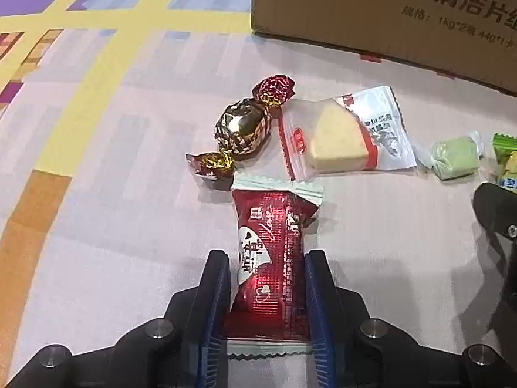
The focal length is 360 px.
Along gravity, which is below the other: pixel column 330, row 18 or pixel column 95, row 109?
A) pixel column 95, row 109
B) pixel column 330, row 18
A) pixel column 95, row 109
